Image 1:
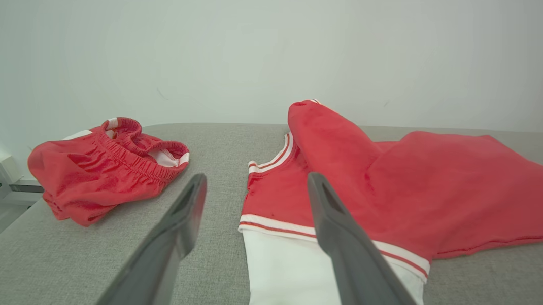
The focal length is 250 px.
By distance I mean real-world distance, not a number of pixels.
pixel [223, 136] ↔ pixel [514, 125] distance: 0.771m
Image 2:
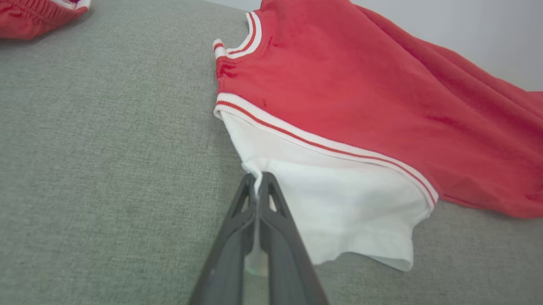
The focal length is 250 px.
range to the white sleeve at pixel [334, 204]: 0.149m
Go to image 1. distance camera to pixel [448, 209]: 0.256m
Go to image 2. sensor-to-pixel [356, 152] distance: 0.186m
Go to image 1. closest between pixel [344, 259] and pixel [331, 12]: pixel [344, 259]
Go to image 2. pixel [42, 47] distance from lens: 0.182m
